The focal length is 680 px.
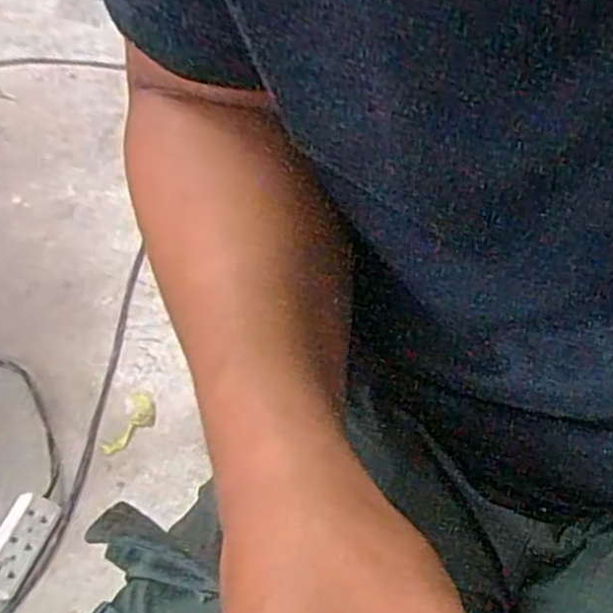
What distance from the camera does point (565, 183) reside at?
0.986 feet

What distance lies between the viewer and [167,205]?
0.310 m

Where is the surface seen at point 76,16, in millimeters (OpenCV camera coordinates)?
(-483, -620, 1886)

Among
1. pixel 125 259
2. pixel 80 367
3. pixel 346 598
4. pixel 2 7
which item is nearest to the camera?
pixel 346 598

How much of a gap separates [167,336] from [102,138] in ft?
1.861

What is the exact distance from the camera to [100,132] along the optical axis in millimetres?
1480

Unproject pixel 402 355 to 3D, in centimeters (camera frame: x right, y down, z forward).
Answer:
(4.5, 2.4, 31.1)

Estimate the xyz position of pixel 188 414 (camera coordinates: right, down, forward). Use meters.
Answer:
(-0.141, 0.146, 0.912)

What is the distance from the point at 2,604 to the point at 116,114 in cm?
103.3

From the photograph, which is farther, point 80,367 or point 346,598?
point 80,367

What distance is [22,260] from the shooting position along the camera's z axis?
122.0cm

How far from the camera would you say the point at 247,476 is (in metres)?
0.196

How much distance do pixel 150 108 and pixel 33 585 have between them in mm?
616

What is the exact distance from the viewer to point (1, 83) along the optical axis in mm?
1681

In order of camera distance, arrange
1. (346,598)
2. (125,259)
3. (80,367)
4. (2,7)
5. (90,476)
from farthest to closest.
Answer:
(2,7), (125,259), (80,367), (90,476), (346,598)

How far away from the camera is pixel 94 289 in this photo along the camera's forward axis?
44.99 inches

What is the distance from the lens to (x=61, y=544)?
790 millimetres

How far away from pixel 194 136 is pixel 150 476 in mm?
613

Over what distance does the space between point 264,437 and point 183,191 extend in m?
0.139

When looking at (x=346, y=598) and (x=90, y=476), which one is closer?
(x=346, y=598)

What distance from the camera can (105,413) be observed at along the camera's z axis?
0.930m

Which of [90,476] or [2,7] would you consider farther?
[2,7]

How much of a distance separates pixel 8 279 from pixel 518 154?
1022 mm
